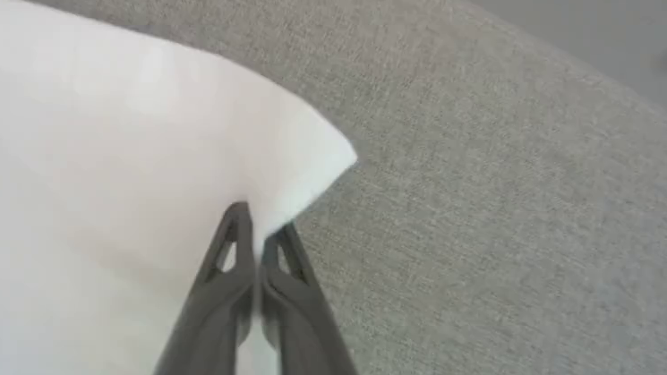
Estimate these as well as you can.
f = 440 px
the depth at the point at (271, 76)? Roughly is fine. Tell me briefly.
Roughly 134 mm from the viewpoint.
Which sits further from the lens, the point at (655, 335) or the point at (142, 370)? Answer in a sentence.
That's the point at (655, 335).
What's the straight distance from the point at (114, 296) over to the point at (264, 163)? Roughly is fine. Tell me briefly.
Around 58 mm.
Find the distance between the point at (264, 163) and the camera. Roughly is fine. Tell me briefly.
Around 127 mm.
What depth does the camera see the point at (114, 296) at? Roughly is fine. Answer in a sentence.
The depth is 117 mm.
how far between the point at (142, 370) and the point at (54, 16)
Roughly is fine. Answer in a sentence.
It's about 108 mm.
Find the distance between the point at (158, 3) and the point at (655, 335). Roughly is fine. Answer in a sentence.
It's about 193 mm.
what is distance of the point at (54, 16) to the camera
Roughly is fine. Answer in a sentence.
I'd estimate 116 mm.
